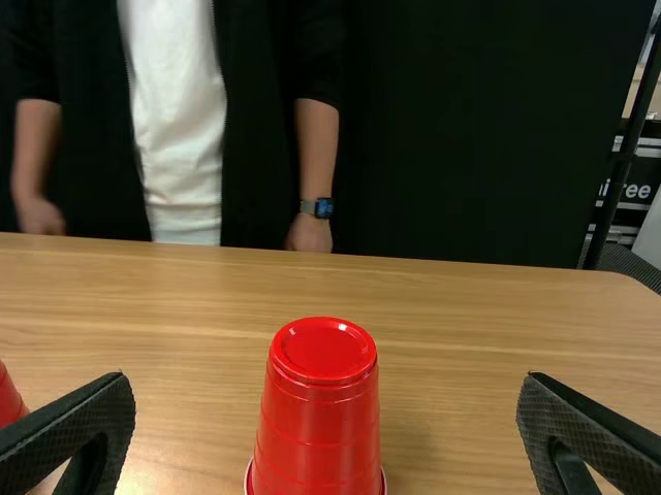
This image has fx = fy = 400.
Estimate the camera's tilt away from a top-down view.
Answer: 67°
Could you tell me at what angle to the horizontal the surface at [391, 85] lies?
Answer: 86°
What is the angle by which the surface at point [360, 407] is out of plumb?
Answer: 8°
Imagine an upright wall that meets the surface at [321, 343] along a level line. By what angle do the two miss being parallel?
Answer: 89°
